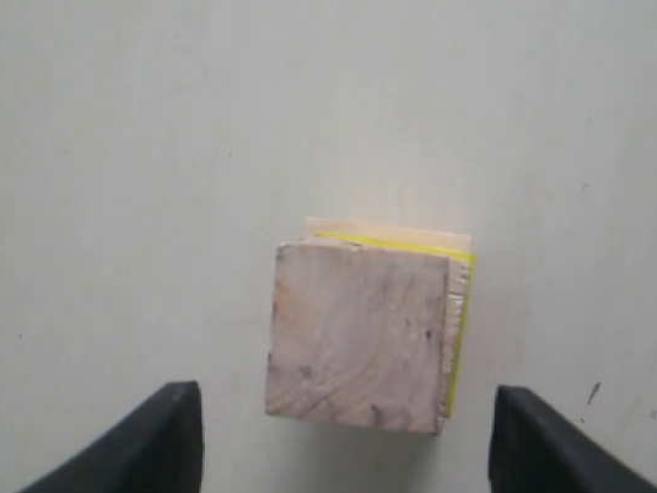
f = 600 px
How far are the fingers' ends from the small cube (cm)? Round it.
3 cm
